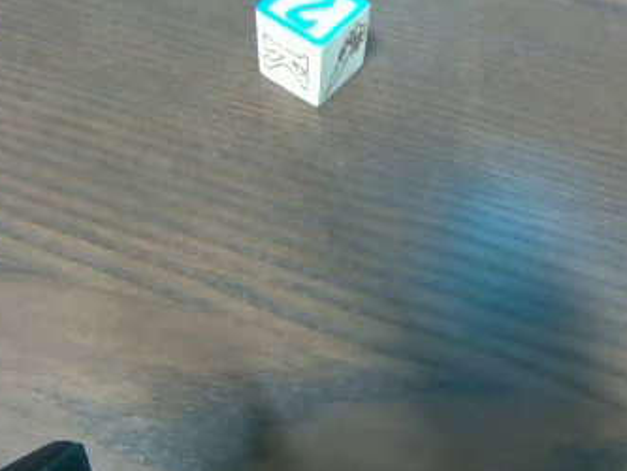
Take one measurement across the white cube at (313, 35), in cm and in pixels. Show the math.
Physical span ≈ 4.3 cm
Endpoints: (259, 3), (360, 64)
Span in pixels = sqrt((360 - 259)^2 + (64 - 3)^2) = 118 px
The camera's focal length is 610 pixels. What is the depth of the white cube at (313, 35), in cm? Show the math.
Depth = focal length * physical span / span in pixels = 610 * 4.3 / 118 = 22.2 cm
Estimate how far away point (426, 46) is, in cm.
24.9
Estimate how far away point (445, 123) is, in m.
0.23
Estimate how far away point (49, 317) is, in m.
0.18
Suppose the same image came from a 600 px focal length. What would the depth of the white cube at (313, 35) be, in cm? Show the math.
Depth = focal length * physical span / span in pixels = 600 * 4.3 / 118 = 21.9 cm
